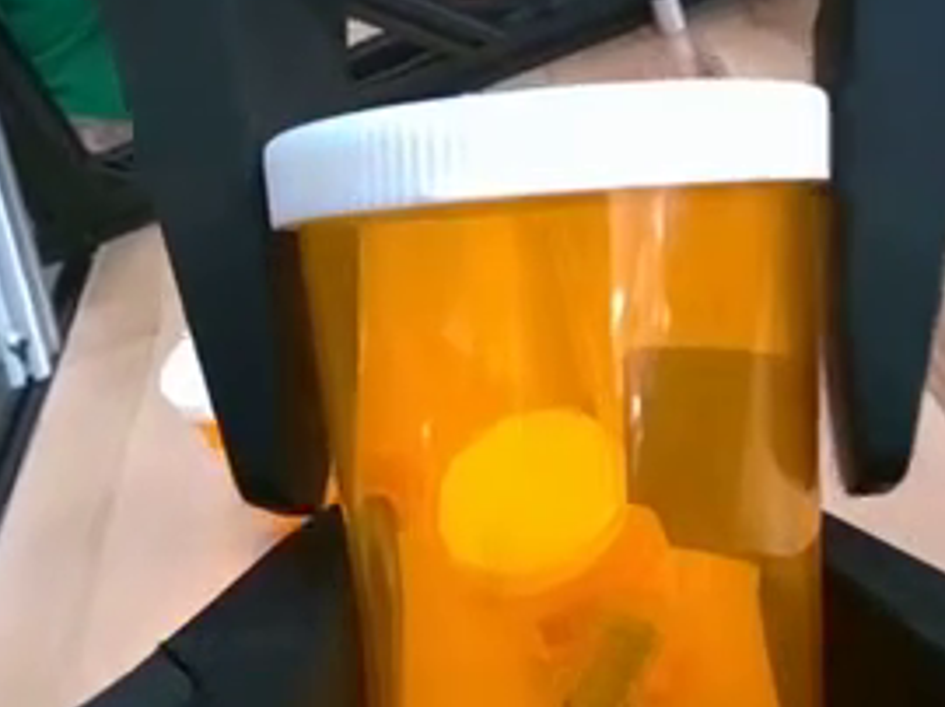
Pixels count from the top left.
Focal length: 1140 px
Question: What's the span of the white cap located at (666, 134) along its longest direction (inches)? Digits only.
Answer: 1.6

